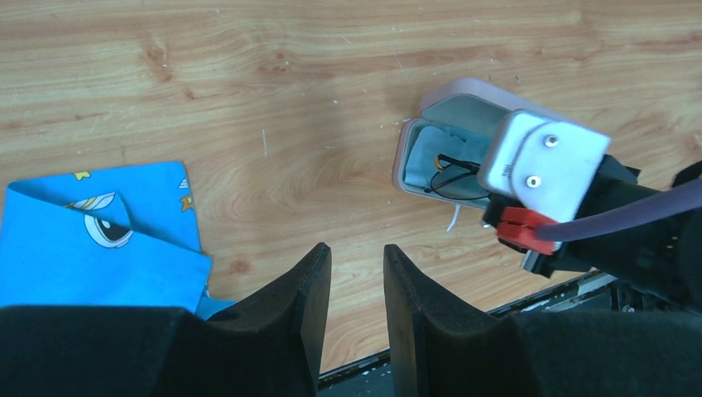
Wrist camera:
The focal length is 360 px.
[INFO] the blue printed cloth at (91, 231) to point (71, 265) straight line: 25 millimeters.
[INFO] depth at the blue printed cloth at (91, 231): 248 millimeters.
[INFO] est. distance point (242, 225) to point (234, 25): 160 millimeters.
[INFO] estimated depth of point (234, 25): 282 millimeters.
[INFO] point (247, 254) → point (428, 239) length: 170 millimeters.
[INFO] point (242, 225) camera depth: 293 millimeters.
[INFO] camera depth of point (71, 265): 243 millimeters.
